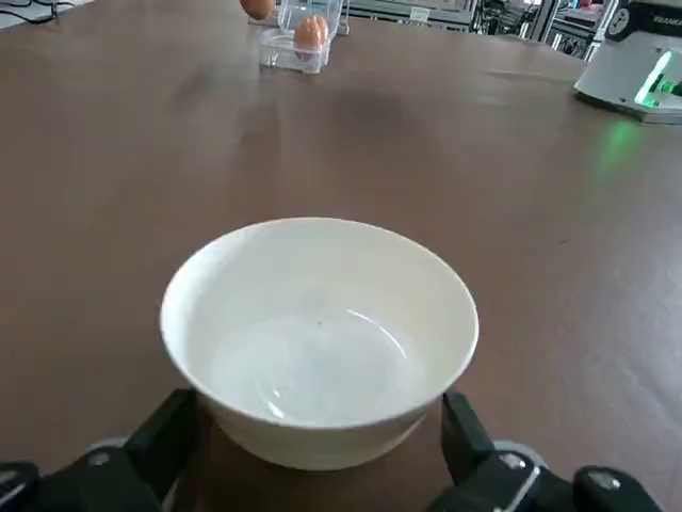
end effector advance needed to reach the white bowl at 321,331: 3.8 cm
